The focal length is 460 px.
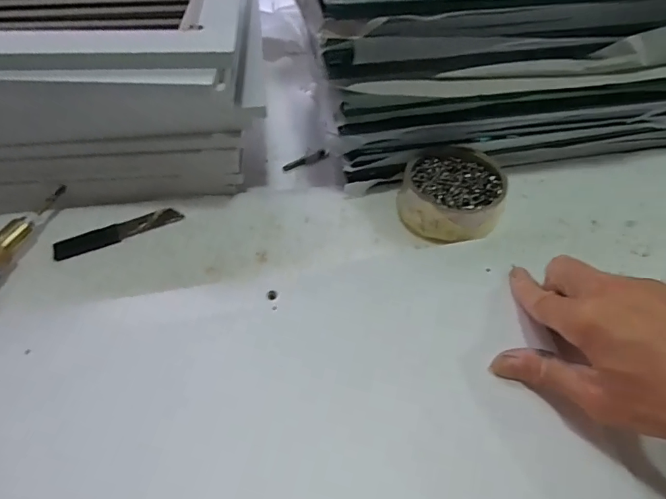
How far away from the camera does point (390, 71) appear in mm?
346

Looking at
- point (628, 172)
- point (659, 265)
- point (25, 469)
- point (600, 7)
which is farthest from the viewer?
point (628, 172)

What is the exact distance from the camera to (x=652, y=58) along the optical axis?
35.6 cm

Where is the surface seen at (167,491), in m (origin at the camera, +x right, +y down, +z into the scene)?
(-0.107, 0.156, 0.296)

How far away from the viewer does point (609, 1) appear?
0.333 meters

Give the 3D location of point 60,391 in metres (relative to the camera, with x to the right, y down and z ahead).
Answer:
(-0.172, 0.089, 0.290)

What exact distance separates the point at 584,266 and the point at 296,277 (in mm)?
199

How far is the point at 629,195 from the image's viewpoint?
0.430 metres

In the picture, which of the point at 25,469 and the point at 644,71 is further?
the point at 644,71

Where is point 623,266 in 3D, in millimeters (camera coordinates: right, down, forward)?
(238, 14, 376)

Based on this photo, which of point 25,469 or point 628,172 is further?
point 628,172

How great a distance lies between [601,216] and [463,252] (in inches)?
5.83

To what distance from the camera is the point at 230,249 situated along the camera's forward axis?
37.6 cm

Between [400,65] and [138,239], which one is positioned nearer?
[400,65]

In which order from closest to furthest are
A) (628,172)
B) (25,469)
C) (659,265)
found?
(25,469) < (659,265) < (628,172)

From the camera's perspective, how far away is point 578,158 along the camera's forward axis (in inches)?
18.28

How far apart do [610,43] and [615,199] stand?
144mm

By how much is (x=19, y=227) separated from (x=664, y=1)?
1.690ft

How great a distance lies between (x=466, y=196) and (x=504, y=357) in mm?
145

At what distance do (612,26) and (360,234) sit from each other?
245 millimetres

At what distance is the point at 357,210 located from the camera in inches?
16.35

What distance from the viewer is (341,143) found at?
0.396 meters

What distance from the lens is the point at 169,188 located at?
508 millimetres
